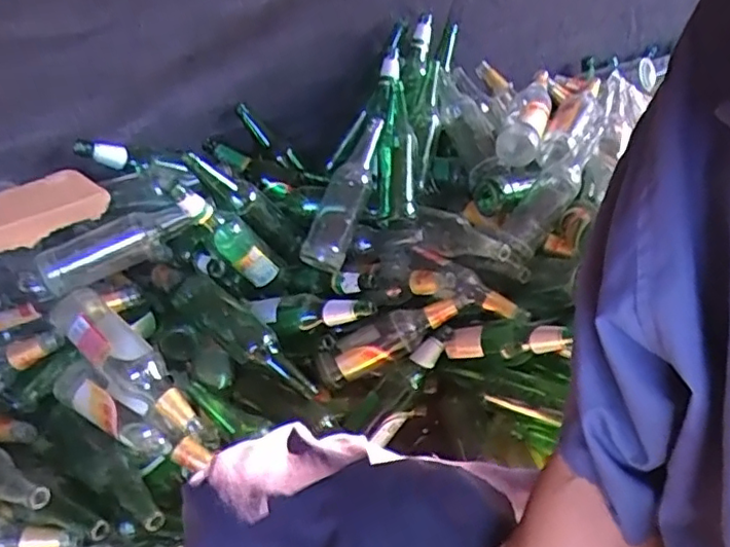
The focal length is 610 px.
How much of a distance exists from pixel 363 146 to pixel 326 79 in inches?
11.18

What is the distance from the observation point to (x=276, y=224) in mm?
1038

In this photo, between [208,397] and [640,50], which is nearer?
[208,397]

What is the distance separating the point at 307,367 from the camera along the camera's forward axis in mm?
977

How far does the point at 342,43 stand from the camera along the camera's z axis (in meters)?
1.21

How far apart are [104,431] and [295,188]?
48.7cm

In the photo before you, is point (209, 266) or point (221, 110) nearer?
point (209, 266)

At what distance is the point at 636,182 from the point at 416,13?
986 mm

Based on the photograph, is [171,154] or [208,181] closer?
[208,181]

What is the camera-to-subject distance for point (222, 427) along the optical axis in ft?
2.89

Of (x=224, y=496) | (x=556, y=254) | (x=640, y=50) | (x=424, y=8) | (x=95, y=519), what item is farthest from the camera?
(x=640, y=50)

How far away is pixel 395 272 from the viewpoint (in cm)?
99.0

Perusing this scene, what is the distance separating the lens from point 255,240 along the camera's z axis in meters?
0.95

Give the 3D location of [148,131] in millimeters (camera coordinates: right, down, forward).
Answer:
(-367, -241, 1038)

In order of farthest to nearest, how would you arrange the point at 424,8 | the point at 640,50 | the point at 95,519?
1. the point at 640,50
2. the point at 424,8
3. the point at 95,519

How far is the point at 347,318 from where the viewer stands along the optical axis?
0.92 m

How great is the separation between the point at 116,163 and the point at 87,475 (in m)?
0.51

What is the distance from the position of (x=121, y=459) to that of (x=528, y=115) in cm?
82.6

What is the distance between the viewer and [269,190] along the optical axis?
1.05 metres

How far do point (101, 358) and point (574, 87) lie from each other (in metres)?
1.01

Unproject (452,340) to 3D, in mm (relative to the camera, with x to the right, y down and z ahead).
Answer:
(136, 104, 946)

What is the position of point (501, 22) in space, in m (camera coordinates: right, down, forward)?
(0.277, -0.511, 1.251)

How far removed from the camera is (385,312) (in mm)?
962
